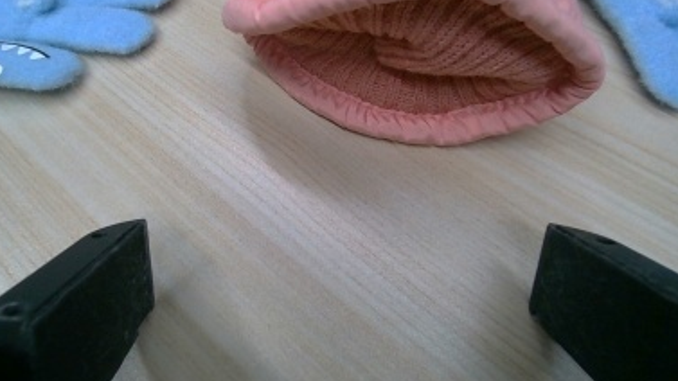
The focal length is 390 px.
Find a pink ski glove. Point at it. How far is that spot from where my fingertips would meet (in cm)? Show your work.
Where the fingertips would meet: at (332, 227), depth ≈ 11.2 cm
Pink ski glove: at (410, 70), depth ≈ 10.3 cm
Forward = object depth − fingertip depth = 10.3 − 11.2 = -0.9 cm
Right of the fingertips ≈ 2.0 cm
Down from the fingertips ≈ -4.2 cm
Straight-line distance = √(forward² + right² + down²) = √((-0.9)² + 2.0² + (-4.2)²) = 4.7 cm
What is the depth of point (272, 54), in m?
0.12
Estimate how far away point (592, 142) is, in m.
0.12
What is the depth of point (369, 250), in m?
0.10
